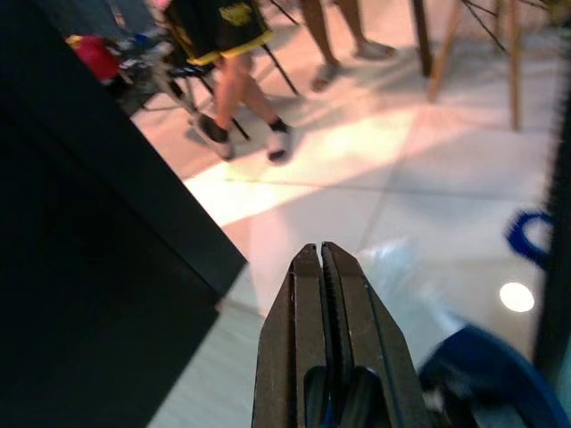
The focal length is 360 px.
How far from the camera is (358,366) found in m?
0.067

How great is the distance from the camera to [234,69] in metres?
1.190

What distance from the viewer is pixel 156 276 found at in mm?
888

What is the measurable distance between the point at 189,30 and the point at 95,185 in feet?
2.054

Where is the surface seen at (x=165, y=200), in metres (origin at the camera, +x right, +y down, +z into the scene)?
(-0.296, -0.027, 0.894)

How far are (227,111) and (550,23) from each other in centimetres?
99.0

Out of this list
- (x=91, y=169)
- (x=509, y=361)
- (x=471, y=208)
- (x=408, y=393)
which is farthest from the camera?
(x=471, y=208)

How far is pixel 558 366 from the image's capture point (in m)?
0.423

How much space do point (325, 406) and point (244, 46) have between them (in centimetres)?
122.4

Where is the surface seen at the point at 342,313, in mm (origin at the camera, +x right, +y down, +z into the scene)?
(12, 22, 78)

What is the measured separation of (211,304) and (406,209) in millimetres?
613

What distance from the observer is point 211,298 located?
1.032 m

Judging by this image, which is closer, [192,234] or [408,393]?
[408,393]

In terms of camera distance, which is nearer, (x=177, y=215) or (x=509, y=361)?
(x=509, y=361)

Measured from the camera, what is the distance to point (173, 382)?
95.0 centimetres

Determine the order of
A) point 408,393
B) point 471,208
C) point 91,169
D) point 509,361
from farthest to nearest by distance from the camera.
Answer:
point 471,208 → point 91,169 → point 509,361 → point 408,393

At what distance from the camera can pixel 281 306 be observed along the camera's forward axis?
0.267ft

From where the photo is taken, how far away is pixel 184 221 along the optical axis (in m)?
0.937

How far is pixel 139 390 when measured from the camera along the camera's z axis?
2.885ft

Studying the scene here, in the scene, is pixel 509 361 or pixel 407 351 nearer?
pixel 407 351

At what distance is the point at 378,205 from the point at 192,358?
680 millimetres

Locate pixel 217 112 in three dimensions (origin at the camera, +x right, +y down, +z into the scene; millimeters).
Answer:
(-259, -373, 1371)

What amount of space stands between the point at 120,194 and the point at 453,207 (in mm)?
831
